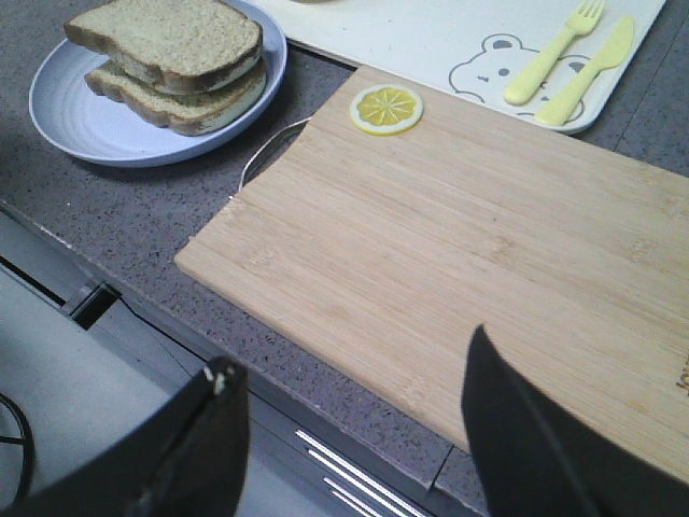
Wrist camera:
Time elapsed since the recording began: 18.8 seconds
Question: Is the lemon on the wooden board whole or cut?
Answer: Cut into a slice

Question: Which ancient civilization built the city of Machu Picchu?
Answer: The Inca

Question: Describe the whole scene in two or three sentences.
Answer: A light wooden board lies on a dark speckled countertop, with a lemon slice near one corner. Beside it are a pale blue plate holding sliced bread and a white mat with a bear drawing, a yellow fork and a yellow knife. Two dark gripper fingers reach in from the bottom of the view.

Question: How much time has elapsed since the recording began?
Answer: 18.8 seconds have elapsed since the recording began.

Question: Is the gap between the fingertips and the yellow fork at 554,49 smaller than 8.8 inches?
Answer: No.

